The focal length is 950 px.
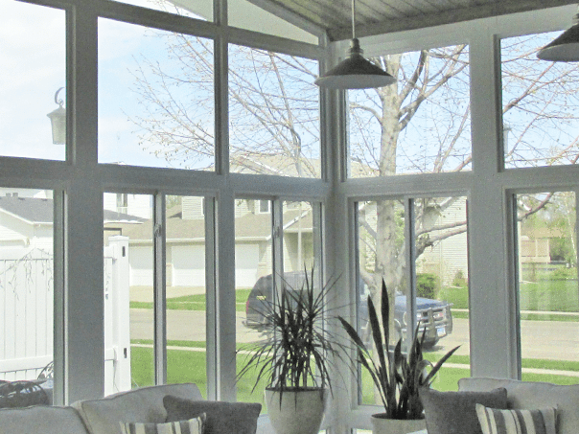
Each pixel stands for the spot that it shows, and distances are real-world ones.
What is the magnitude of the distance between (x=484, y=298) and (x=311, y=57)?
7.11 feet

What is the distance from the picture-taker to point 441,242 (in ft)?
21.9

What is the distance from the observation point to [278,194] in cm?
664

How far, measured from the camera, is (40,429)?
4401 millimetres

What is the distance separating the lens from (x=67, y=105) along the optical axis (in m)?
5.33

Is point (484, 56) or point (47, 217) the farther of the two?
point (484, 56)

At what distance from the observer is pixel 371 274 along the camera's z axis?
22.9ft

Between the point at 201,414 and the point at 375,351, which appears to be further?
the point at 375,351

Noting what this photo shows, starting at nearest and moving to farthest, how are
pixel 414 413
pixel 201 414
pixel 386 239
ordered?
1. pixel 201 414
2. pixel 414 413
3. pixel 386 239

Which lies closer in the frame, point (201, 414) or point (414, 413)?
point (201, 414)

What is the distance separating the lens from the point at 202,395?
19.5 feet

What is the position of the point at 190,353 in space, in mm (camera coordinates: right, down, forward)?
(-639, 876, 6041)

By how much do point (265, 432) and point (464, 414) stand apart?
1.85 m

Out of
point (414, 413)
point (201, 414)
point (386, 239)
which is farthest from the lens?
point (386, 239)

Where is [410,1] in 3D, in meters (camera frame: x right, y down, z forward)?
(0.80, -1.43, 6.41)

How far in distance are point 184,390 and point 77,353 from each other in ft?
2.11

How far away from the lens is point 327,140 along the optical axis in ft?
23.2

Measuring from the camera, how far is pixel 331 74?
4.75 meters

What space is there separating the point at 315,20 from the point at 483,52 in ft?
4.16

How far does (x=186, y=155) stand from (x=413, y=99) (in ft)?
5.71

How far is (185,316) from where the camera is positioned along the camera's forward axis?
6.02 metres

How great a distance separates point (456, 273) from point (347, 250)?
2.87ft

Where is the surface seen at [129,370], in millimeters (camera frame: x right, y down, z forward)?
(-963, 925, 5639)
